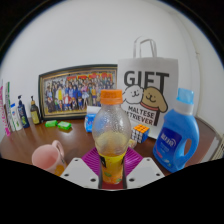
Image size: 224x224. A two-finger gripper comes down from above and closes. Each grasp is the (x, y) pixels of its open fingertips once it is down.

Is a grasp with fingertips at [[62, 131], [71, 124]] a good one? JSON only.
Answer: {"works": true}

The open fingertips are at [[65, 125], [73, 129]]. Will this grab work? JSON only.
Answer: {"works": false, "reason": "finger_hits_object"}

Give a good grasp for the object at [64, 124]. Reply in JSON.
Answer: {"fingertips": [[65, 131], [73, 124]]}

